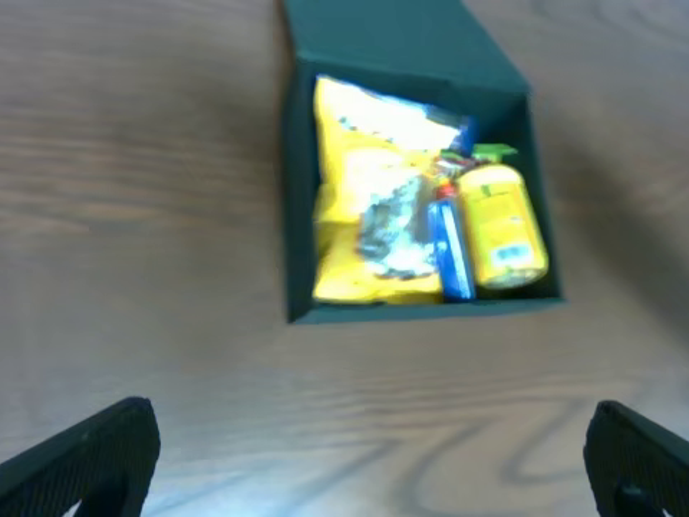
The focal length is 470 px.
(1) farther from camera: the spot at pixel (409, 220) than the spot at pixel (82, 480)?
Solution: yep
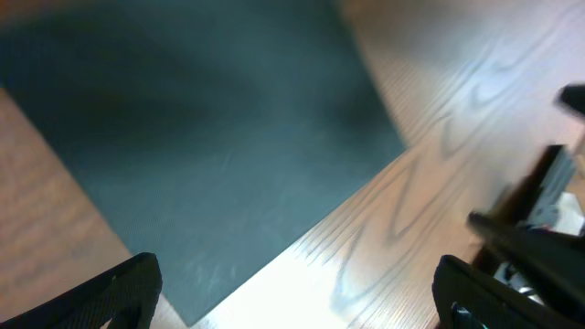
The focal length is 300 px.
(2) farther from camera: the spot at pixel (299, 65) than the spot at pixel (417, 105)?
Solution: nope
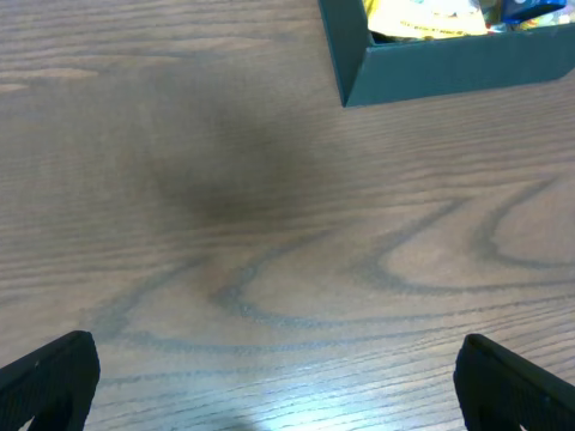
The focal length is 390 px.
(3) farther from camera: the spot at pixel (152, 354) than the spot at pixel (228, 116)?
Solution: nope
